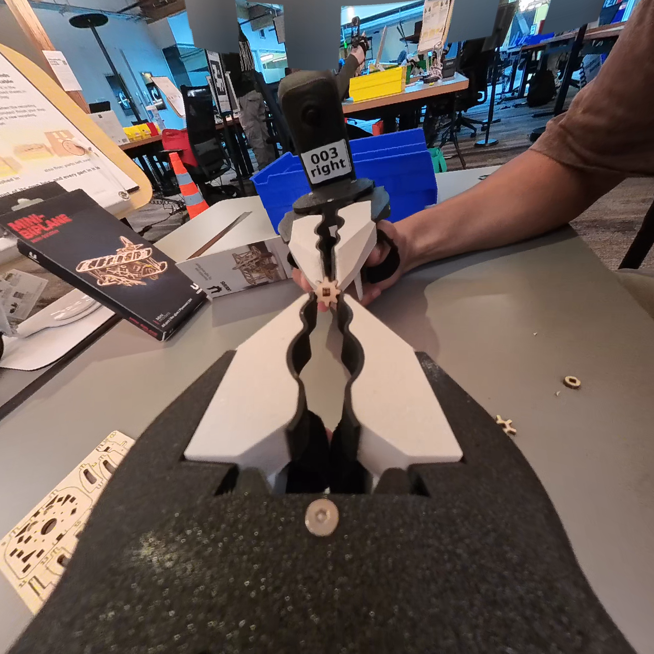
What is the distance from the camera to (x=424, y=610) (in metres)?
0.04

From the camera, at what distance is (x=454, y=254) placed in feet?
1.12

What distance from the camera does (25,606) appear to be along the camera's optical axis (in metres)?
0.15

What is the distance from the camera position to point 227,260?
31.8 cm

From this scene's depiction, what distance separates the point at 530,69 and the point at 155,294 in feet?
23.17

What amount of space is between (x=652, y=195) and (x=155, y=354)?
272.7 cm

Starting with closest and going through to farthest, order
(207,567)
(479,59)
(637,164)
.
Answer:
(207,567) → (637,164) → (479,59)

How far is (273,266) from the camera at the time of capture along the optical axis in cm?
35.2

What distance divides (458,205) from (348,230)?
0.22 meters

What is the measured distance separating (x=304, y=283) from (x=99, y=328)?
31.2cm

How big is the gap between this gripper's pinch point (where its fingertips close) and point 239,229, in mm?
509

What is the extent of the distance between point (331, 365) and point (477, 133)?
4.73 meters

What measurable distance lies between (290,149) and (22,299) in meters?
2.08

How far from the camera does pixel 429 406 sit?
2.99 inches

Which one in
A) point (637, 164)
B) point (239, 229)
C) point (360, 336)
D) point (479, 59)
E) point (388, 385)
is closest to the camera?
point (388, 385)

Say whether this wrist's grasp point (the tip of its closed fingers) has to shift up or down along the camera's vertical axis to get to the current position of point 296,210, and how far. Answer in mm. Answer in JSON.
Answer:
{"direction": "up", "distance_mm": 86}

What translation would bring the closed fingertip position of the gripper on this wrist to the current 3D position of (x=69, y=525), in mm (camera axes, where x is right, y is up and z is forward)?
(-171, -146, 29)

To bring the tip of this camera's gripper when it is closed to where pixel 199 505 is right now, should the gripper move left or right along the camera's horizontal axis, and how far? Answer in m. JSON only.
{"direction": "left", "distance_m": 0.024}

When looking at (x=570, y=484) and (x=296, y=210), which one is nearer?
(x=570, y=484)

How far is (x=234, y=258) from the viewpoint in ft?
1.04

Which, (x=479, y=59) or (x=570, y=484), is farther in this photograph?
(x=479, y=59)

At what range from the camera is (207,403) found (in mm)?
77

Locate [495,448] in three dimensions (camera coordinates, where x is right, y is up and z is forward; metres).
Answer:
(0.040, -0.029, 0.066)

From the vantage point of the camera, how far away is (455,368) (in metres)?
0.23

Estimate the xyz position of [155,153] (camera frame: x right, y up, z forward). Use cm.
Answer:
(-164.3, 166.0, 262.4)

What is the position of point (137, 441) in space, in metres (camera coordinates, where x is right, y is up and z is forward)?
(-0.046, -0.028, 0.067)

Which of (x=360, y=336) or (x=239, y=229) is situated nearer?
(x=360, y=336)
